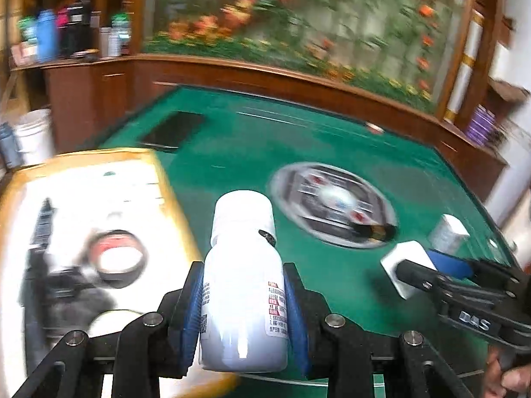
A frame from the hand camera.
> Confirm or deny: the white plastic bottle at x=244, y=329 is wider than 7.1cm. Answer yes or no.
no
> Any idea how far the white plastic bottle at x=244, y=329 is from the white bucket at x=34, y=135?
196.0cm
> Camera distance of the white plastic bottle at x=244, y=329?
8.4cm
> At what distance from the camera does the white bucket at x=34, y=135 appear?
135.2cm
